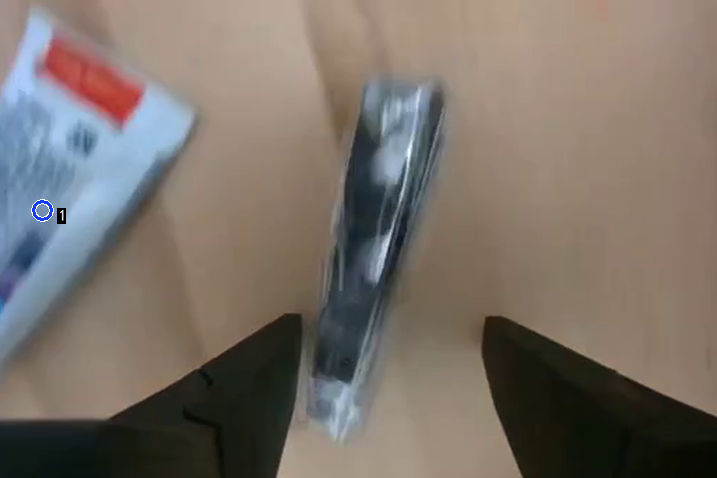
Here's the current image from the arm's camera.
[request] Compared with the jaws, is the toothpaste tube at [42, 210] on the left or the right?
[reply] left
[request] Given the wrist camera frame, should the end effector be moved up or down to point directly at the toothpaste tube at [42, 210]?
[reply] up
